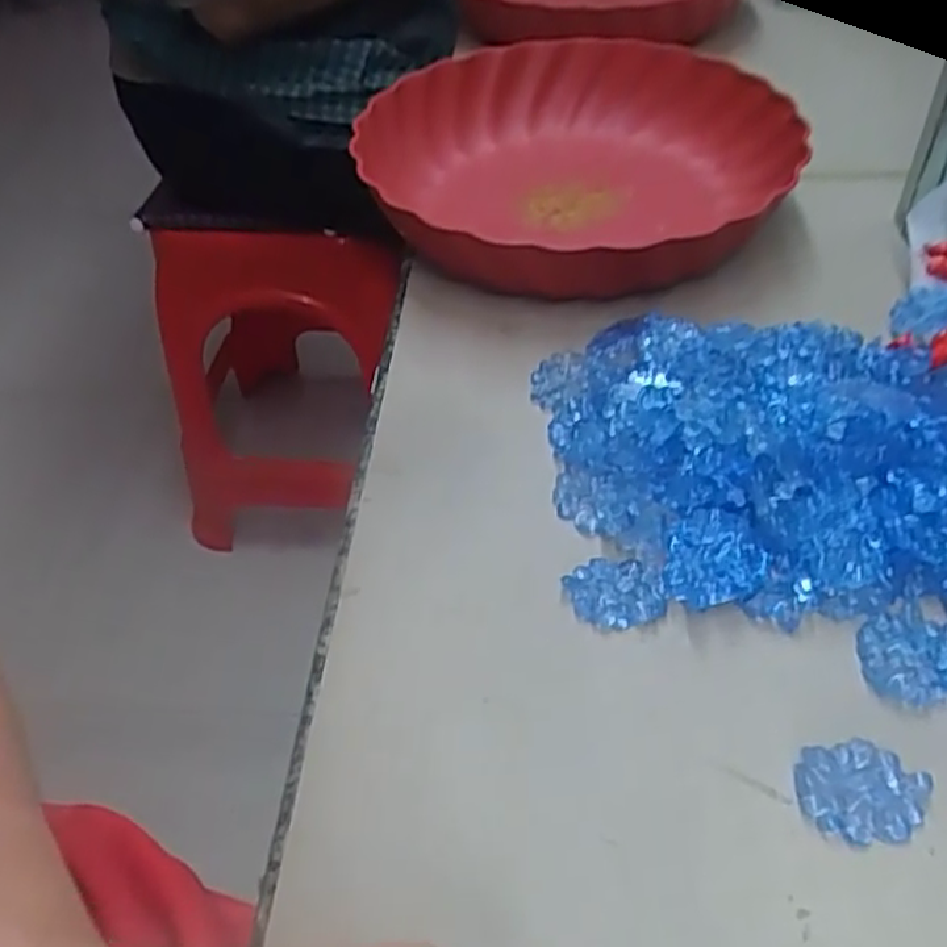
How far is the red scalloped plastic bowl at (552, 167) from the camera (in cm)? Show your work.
Endpoints: (349, 150), (812, 150)
True size ≈ 25.7 cm
Apparent size = 812 - 349 = 463 px
Focal length ≈ 890 px
Depth = focal length × true size / apparent size = 890 × 25.7 / 463 = 49.4 cm
